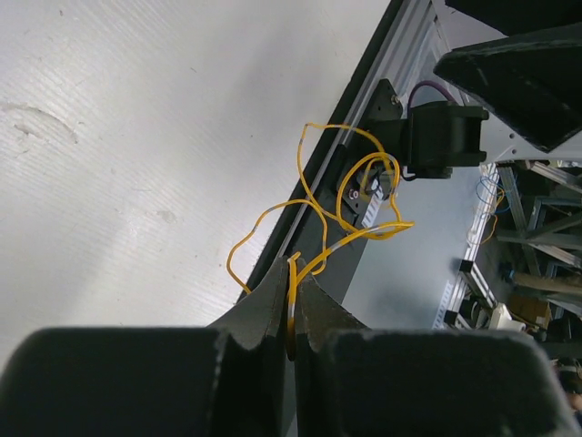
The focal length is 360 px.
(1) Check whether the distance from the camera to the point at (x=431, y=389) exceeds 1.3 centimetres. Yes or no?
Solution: yes
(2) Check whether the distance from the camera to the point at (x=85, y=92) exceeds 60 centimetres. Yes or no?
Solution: no
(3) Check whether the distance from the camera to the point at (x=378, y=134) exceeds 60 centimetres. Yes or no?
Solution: no
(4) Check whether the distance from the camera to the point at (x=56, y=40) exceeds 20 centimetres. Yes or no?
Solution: yes
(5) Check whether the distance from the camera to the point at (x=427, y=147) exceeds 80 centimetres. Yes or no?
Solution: no
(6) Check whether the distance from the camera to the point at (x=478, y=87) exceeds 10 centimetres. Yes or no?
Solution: yes
